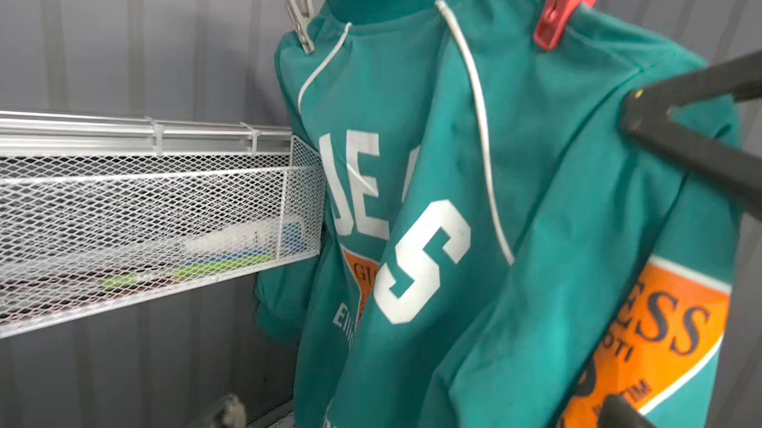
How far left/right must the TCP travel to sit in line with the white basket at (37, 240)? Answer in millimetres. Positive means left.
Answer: +293
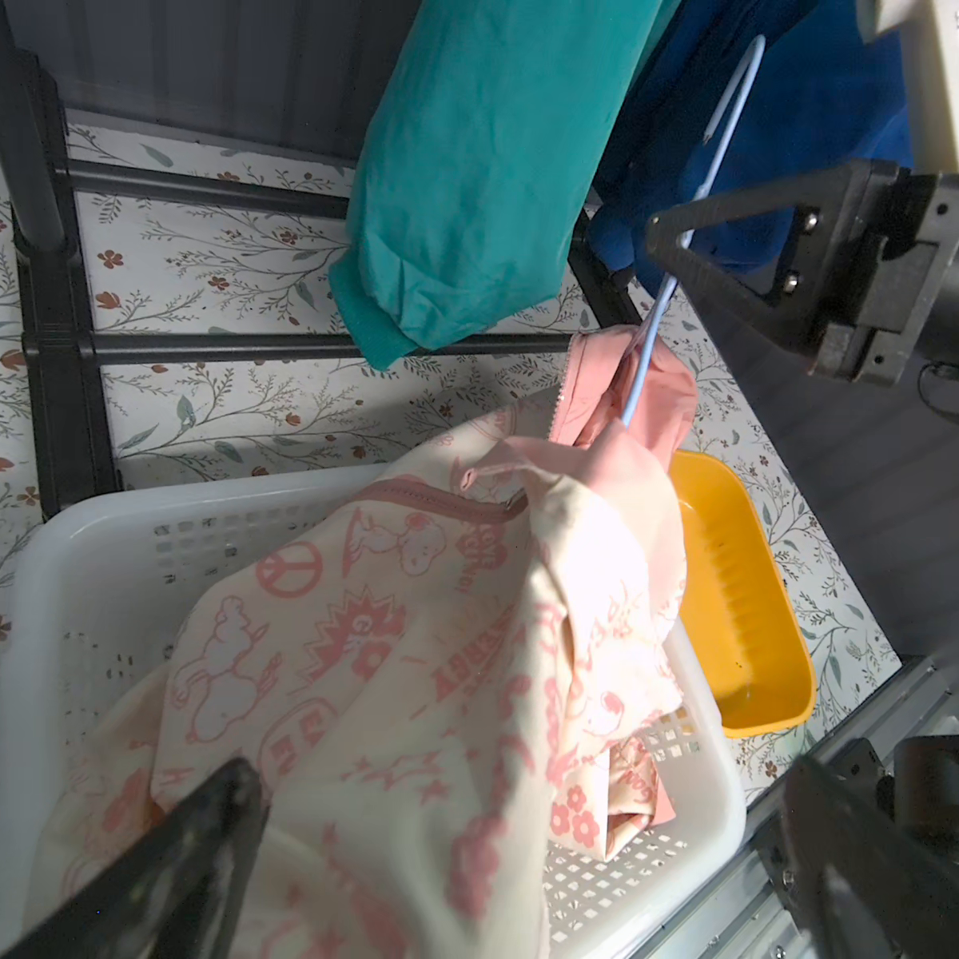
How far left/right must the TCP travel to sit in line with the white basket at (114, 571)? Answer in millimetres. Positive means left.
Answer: +195
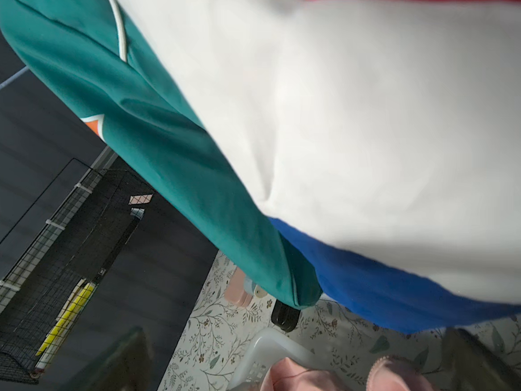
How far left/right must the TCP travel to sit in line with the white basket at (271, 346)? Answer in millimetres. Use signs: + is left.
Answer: +47
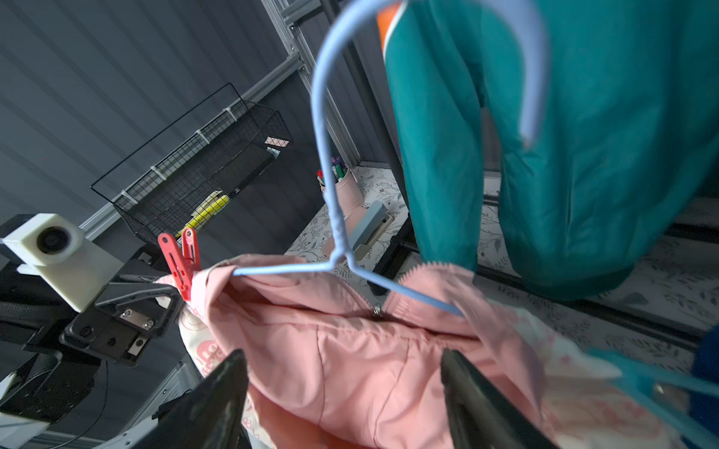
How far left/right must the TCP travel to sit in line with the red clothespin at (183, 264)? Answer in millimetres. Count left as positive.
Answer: +135
